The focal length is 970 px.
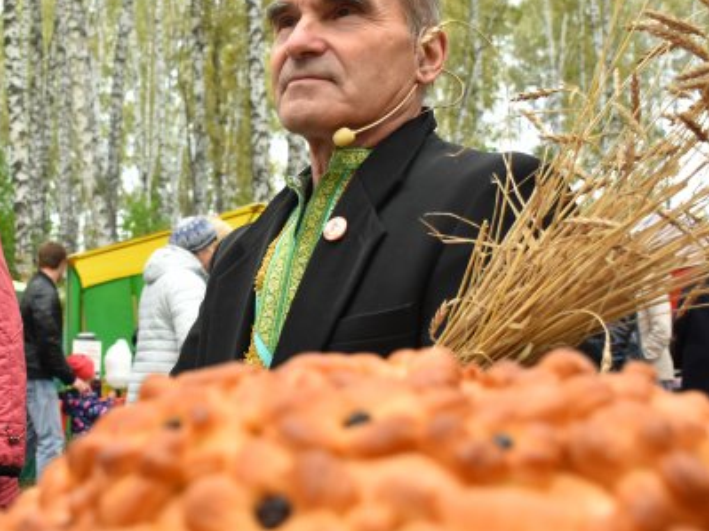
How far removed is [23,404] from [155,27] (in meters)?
22.1

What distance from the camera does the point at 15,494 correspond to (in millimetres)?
2592

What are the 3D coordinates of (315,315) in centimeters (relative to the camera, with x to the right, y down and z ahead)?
(-7, 9, 166)

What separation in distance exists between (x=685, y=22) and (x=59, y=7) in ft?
53.9

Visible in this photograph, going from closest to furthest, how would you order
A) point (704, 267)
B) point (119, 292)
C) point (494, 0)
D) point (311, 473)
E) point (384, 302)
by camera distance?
1. point (311, 473)
2. point (704, 267)
3. point (384, 302)
4. point (119, 292)
5. point (494, 0)

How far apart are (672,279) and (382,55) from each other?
0.73 meters

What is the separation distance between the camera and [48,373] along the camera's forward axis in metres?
6.99

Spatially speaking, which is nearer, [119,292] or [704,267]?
[704,267]

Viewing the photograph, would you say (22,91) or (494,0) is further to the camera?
(494,0)

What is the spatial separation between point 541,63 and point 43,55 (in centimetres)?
2131

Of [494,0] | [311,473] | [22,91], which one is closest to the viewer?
[311,473]

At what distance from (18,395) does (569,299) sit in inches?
66.2

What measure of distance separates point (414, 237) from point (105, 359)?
25.1 ft

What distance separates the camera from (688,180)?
1.26 m

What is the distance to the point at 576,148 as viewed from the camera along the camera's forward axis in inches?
52.1

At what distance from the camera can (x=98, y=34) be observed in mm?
27638

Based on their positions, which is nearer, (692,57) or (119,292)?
(692,57)

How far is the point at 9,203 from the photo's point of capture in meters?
15.1

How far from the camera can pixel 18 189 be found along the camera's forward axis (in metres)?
12.5

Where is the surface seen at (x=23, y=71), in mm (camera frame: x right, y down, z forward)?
(-4372, -2570, 12393)

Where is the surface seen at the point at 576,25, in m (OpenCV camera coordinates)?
(6.75, -7.38, 30.72)

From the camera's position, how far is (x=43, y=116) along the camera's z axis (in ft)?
56.6

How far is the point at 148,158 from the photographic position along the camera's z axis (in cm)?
2642
